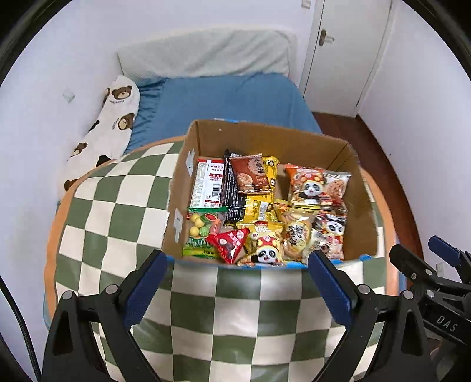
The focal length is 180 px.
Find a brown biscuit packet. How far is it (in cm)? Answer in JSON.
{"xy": [250, 173], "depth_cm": 33.9}
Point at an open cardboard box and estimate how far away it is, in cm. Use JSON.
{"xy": [346, 211], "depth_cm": 32.7}
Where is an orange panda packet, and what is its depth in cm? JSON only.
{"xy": [309, 183], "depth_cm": 31.4}
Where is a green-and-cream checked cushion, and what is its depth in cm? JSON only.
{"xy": [117, 211], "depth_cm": 32.6}
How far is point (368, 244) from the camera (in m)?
0.262
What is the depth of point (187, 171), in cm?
31.9
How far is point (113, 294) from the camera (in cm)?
6.0
